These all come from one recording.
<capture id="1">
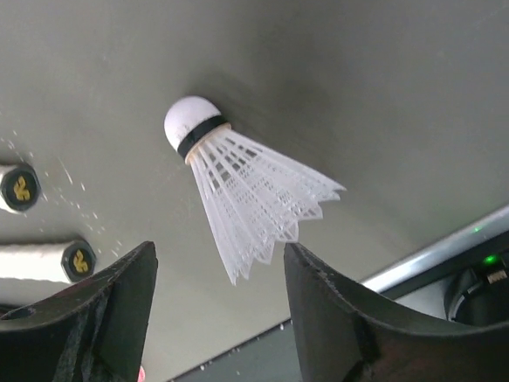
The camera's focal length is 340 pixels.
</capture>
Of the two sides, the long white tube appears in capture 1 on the left.
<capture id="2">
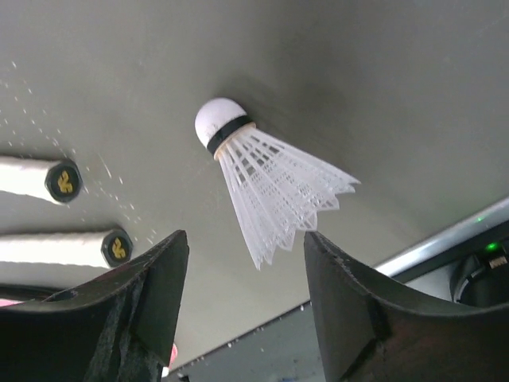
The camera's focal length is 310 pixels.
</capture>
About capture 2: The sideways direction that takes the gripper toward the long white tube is left.
